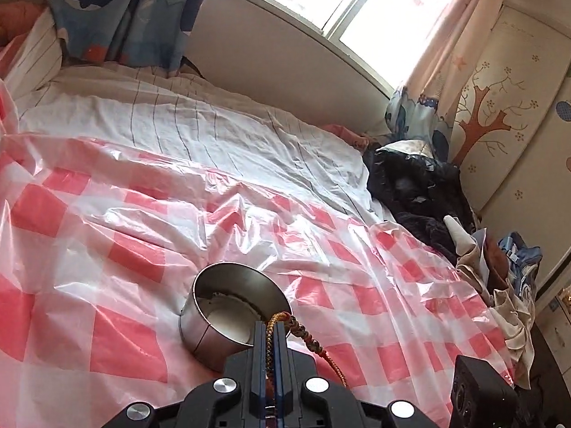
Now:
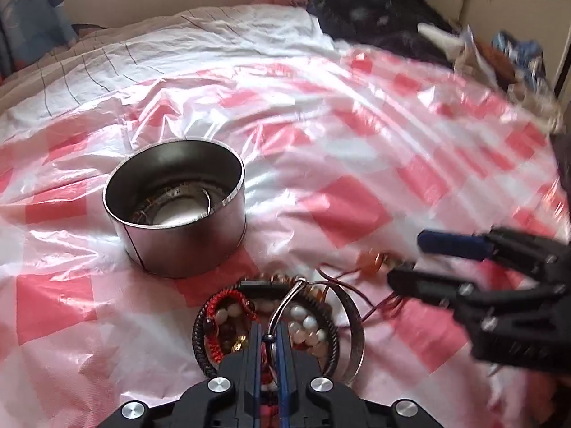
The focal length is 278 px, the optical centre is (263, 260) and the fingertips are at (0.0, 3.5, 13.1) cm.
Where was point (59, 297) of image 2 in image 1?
[137, 350]
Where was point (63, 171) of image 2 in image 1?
[145, 225]
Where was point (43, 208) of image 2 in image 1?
[127, 255]
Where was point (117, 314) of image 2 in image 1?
[180, 384]
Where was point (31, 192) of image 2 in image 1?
[113, 226]
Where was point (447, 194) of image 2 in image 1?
[406, 378]
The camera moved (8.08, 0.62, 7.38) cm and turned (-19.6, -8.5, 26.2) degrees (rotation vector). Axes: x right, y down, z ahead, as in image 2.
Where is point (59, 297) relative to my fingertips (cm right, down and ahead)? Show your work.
In image 1: (137, 350)
Lens distortion: too large to triangulate
Depth ≈ 13.5 cm
Right of the camera ≈ -12.5 cm
Down from the camera ≈ 2.3 cm
Offset = (right, down, depth) − fingertips = (-12.5, 2.3, 13.5) − (0.0, 3.5, 13.1) = (-12.5, -1.2, 0.4) cm
If I closed now, would that point be between the fingertips? no
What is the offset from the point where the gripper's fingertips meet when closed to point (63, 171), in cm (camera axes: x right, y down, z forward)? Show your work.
In image 1: (145, 225)
Lens distortion: too large to triangulate
Depth ≈ 21.0 cm
Right of the camera ≈ -19.6 cm
Down from the camera ≈ -8.7 cm
Offset = (right, down, depth) − fingertips = (-19.6, -8.7, 21.0) − (0.0, 3.5, 13.1) = (-19.6, -12.2, 7.9) cm
If I closed now, would that point be between the fingertips? no
